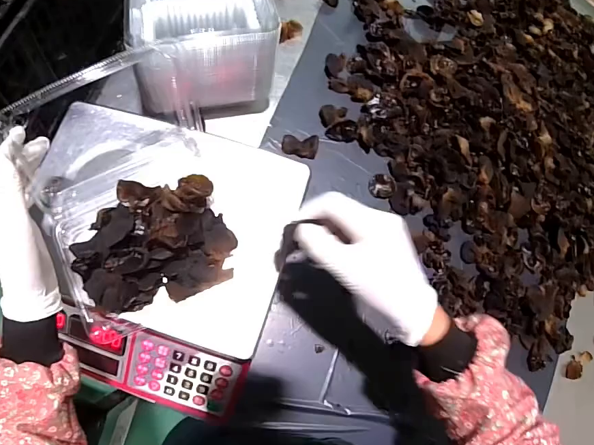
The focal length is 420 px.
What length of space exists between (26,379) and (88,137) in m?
0.277

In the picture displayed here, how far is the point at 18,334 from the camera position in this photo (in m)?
0.267

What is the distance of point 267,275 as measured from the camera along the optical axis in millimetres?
422

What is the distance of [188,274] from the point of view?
1.212ft

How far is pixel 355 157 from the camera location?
0.586 metres

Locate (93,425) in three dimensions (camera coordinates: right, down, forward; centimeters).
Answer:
(-33.4, 33.6, 57.6)

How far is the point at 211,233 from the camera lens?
1.305 feet

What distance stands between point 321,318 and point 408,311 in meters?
0.222

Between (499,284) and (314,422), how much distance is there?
1.061 feet

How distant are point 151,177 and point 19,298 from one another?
20.0 centimetres

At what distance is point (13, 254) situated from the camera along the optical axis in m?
0.262

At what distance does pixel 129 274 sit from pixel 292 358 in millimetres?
243

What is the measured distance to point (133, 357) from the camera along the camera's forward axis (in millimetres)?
417

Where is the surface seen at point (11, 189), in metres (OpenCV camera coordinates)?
(-0.209, -0.031, 0.257)

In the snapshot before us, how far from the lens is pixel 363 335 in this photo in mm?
526

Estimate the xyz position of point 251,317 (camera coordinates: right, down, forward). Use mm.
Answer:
(-45, 95, 409)

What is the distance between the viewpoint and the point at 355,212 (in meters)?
0.325
